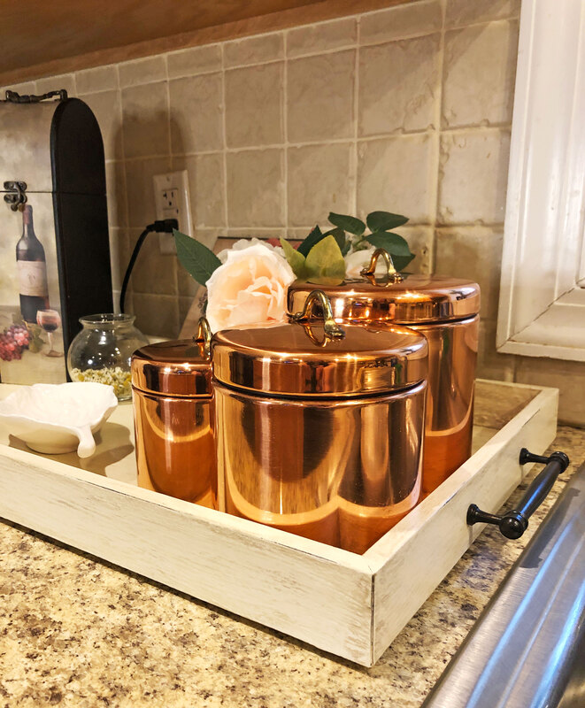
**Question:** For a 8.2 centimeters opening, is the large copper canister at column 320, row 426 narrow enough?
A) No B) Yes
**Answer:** A) No

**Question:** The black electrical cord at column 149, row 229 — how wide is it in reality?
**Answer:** 0.8 centimeters.

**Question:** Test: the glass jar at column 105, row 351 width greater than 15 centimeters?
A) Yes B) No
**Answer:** B) No

